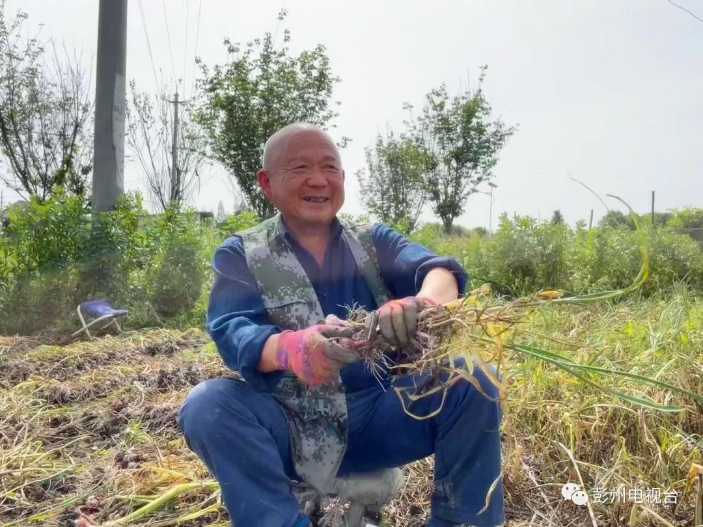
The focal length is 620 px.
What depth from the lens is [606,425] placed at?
2.15 meters

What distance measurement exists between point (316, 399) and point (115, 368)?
8.91 ft

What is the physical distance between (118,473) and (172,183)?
1127 centimetres

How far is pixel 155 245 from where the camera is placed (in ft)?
20.9

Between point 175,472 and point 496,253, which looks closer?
point 175,472

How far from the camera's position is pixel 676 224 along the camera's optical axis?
321 inches

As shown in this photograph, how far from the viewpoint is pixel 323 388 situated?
1569mm

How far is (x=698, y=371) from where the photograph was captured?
230 centimetres

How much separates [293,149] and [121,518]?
4.16 ft

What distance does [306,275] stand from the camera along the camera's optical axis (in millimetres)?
1729

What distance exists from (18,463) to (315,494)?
143cm

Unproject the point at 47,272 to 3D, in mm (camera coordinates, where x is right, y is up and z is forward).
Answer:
(-2882, -83, 5848)

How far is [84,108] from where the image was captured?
12633 mm

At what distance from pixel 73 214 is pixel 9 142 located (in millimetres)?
7329

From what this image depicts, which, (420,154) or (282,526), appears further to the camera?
(420,154)

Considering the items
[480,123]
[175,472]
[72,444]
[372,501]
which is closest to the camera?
[372,501]

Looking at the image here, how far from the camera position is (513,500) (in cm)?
198

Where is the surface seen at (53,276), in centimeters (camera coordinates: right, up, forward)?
(-283, -13, 585)

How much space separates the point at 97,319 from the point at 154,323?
2.43 feet

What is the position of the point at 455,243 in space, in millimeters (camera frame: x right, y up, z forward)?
(1332, 255, 7902)

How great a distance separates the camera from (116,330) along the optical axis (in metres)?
5.46

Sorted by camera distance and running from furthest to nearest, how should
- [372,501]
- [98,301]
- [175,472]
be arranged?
1. [98,301]
2. [175,472]
3. [372,501]

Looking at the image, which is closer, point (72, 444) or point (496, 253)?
point (72, 444)
